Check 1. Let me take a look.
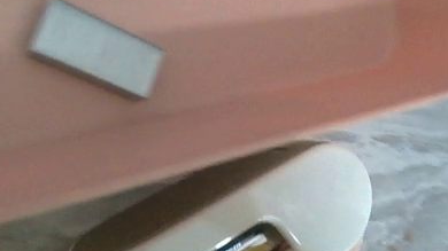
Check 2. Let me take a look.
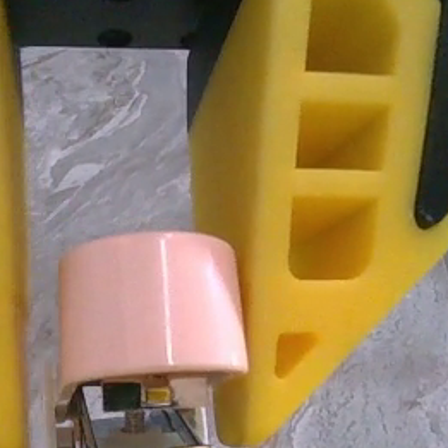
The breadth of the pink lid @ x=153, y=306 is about 2.0 cm.
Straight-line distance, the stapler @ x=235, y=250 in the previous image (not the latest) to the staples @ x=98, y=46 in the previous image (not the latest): 5.1 cm.
